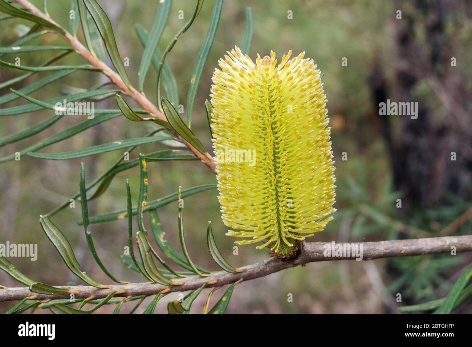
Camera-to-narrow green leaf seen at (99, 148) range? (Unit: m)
0.341 m.
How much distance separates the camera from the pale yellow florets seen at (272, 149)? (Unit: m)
0.305 m.
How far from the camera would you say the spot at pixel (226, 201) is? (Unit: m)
0.317 m.
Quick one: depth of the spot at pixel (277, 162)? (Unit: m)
0.313 m.
